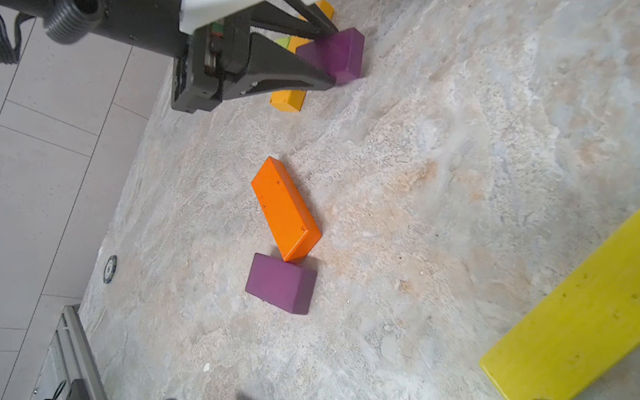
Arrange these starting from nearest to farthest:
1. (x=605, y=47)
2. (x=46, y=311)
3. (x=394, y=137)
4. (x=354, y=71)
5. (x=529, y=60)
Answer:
1. (x=605, y=47)
2. (x=529, y=60)
3. (x=394, y=137)
4. (x=354, y=71)
5. (x=46, y=311)

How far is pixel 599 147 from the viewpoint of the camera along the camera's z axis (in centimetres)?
14.3

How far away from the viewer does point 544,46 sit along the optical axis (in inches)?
6.83

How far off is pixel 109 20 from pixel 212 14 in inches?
2.30

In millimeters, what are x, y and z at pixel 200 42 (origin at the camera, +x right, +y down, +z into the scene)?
(-67, -84, 213)

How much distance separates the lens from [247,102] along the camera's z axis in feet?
1.316

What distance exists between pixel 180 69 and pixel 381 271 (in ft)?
0.557

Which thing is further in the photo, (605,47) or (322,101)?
(322,101)

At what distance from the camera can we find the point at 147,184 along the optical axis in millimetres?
561

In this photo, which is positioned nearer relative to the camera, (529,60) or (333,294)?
(529,60)

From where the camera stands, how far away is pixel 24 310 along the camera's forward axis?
661mm

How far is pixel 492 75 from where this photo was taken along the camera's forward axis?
0.191 m

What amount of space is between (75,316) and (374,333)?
0.652 meters

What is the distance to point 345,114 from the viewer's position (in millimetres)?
273

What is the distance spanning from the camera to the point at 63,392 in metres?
0.544

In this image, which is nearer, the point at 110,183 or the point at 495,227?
the point at 495,227

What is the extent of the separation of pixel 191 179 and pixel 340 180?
25.9cm

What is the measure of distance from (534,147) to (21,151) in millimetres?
747

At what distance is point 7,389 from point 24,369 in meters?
0.039

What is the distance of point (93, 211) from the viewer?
69.2 centimetres

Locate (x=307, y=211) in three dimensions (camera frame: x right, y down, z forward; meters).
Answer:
(-0.008, 0.009, 0.264)

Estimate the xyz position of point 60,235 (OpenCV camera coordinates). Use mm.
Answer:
(-457, 61, 672)

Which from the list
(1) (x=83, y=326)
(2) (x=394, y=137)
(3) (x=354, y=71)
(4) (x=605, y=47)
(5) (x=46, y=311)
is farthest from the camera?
(5) (x=46, y=311)
